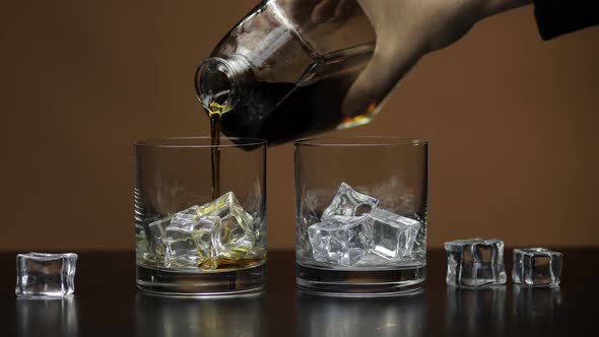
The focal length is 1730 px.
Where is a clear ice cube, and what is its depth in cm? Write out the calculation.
Location: (230, 223)
Opposite edges: (216, 199), (247, 250)
Size in pixels = √((247 - 216)² + (250 - 199)²) = 60 px
True size ≈ 3.5 cm
Distance from the camera = focal length · true size / size in pixels = 1730 · 3.5 / 60 = 100.9 cm
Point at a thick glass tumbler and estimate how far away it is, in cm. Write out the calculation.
Location: (360, 214)
Opposite edges: (360, 137), (360, 293)
Size in pixels = 293 - 137 = 156 px
True size ≈ 9.4 cm
Distance from the camera = focal length · true size / size in pixels = 1730 · 9.4 / 156 = 104.2 cm
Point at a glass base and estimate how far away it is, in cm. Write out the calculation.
Location: (201, 281)
Opposite edges: (137, 281), (265, 281)
Size in pixels = 265 - 137 = 128 px
True size ≈ 7.7 cm
Distance from the camera = focal length · true size / size in pixels = 1730 · 7.7 / 128 = 104.1 cm
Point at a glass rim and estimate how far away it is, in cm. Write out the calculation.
Location: (197, 142)
Opposite edges: (132, 143), (265, 141)
Size in pixels = √((265 - 132)² + (143 - 141)²) = 133 px
True size ≈ 8.3 cm
Distance from the camera = focal length · true size / size in pixels = 1730 · 8.3 / 133 = 108.0 cm
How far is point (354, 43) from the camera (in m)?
1.209
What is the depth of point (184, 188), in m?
1.033
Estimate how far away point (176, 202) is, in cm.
103.4
